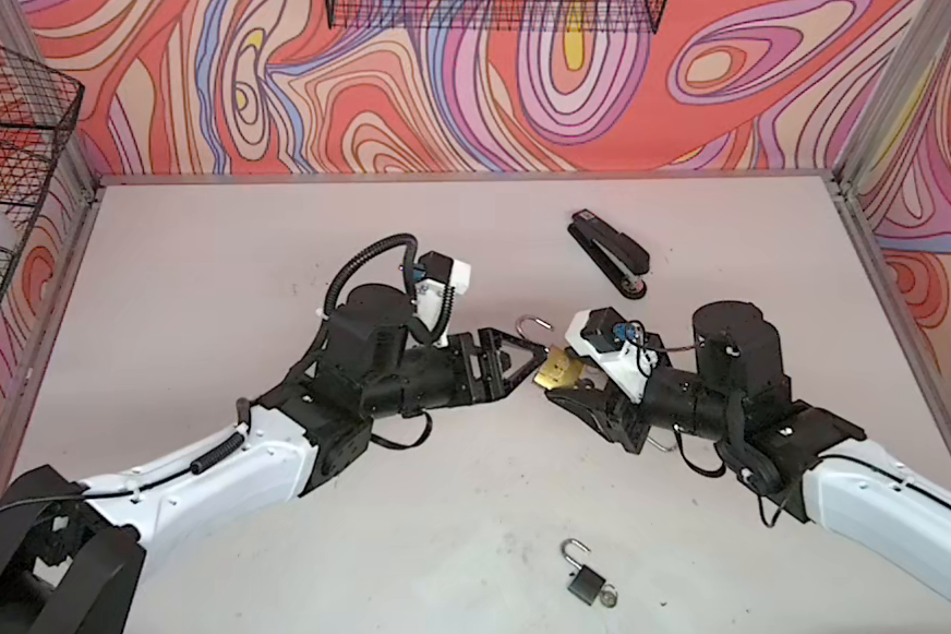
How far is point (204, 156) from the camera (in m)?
1.251
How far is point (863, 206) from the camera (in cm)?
127.2
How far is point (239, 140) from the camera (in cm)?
122.7
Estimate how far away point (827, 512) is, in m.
0.587
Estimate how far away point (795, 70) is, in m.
1.161
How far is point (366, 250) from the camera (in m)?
0.633
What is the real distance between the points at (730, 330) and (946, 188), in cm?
61.7
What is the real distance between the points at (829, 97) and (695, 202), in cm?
24.4
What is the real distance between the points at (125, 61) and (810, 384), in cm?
101.4
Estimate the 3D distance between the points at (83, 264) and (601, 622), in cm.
82.3
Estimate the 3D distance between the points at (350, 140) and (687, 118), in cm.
51.4
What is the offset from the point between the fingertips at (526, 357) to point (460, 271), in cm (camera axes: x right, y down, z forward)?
-6.7, -8.7, -2.6
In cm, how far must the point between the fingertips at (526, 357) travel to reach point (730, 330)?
21.5
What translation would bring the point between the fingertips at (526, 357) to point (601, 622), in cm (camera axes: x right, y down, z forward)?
8.0, 27.5, 2.1
